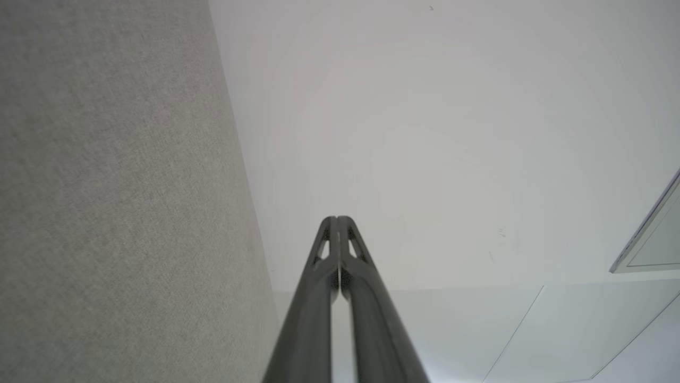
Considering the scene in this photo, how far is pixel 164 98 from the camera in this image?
21.6 centimetres

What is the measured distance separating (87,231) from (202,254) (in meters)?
0.125

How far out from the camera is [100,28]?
0.156 m

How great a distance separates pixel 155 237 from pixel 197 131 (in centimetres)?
11.4

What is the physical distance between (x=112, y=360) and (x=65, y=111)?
157 millimetres

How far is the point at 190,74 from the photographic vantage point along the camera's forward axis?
0.840ft

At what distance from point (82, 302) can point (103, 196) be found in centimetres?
6.3

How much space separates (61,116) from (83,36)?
51 millimetres

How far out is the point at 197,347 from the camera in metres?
0.255

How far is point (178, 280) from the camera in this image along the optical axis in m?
0.226

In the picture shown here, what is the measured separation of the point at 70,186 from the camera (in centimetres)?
13.8

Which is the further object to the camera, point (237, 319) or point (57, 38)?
point (237, 319)

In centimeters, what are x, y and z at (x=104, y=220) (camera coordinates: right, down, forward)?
(-14.6, 2.4, 15.9)

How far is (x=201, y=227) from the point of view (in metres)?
0.264

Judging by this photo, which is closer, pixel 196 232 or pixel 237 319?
pixel 196 232

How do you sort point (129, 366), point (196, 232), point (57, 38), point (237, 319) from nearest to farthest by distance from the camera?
point (57, 38)
point (129, 366)
point (196, 232)
point (237, 319)

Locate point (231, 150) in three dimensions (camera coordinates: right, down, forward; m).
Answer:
(-0.145, -0.043, 0.355)

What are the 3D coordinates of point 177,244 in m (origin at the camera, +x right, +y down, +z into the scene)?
(-0.141, 0.055, 0.226)

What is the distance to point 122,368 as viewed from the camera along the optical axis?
0.170m

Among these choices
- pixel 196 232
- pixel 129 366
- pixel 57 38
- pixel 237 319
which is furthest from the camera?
pixel 237 319

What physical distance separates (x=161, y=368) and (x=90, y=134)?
0.614ft

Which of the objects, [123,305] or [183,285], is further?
[183,285]

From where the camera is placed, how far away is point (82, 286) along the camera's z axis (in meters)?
0.144
